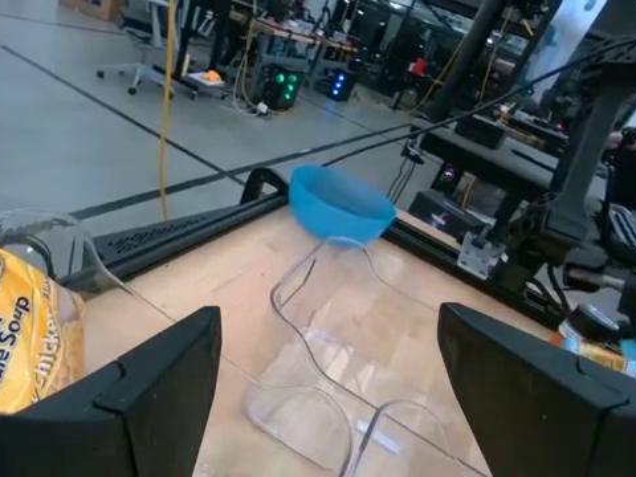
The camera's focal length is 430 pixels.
front-most of the spot at pixel (211, 459), the spot at pixel (88, 89): spot at pixel (211, 459)
greater camera distance (the spot at pixel (186, 118), the spot at pixel (570, 170)): spot at pixel (186, 118)
the spot at pixel (351, 28) ↔ the spot at pixel (121, 394) distance (millimeters): 5924
foreground pick, the spot at pixel (290, 428) vs the spot at pixel (351, 28): spot at pixel (290, 428)
